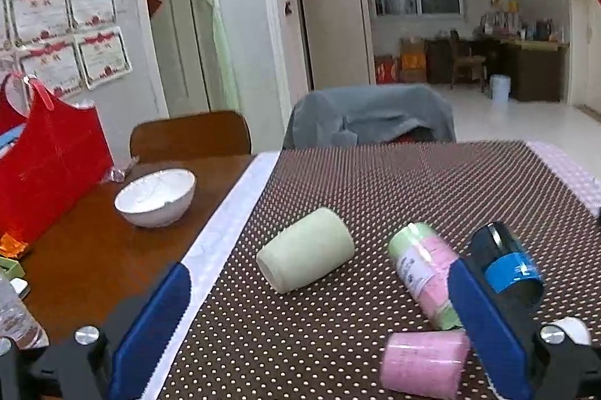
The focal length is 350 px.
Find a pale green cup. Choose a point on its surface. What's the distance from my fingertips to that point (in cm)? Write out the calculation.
Where the fingertips would meet: pixel (316, 258), depth ≈ 13.1 cm
Pale green cup: pixel (306, 256), depth ≈ 39.4 cm
Ahead = object depth - fingertip depth = 39.4 - 13.1 = 26.3 cm
Right of the fingertips ≈ -1.2 cm
Down from the fingertips ≈ 6.8 cm
Straight-line distance = √(ahead² + right² + down²) = √(26.3² + (-1.2)² + 6.8²) = 27.2 cm
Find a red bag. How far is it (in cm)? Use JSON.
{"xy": [36, 164], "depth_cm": 59.1}
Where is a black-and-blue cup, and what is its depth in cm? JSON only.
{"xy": [506, 268], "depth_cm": 31.4}
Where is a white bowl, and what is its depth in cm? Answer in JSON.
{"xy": [154, 196], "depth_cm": 65.3}
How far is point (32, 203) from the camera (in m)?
0.57
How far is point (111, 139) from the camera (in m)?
1.14
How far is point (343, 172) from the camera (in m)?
0.70
